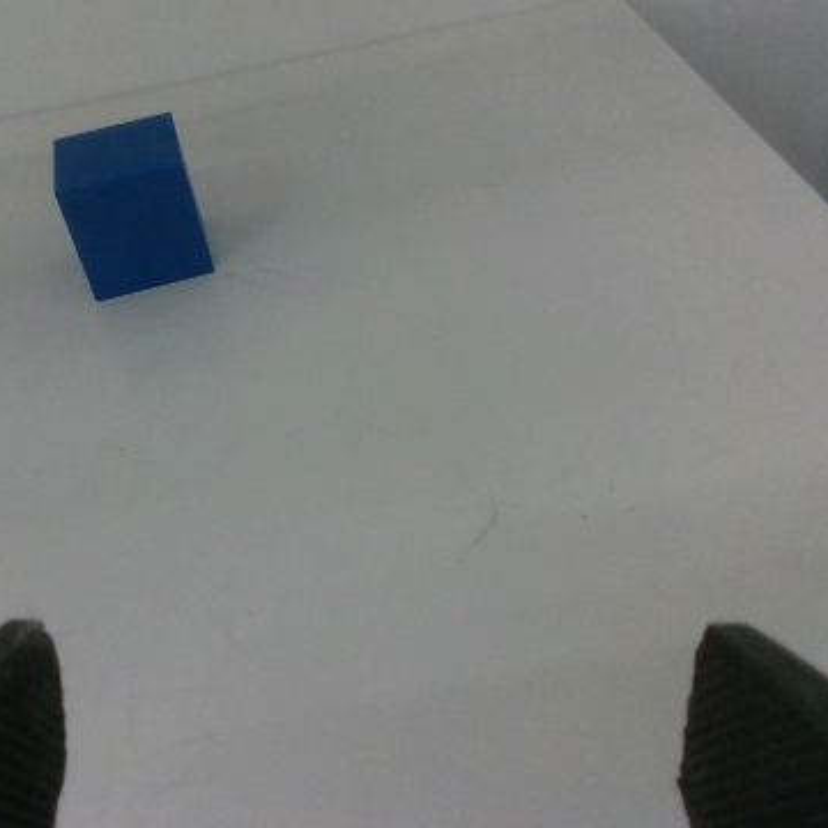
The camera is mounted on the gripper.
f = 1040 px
What's the fingertip-to-target distance if the target is the blue cube, in mm? Format: JSON
=> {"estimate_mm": 323}
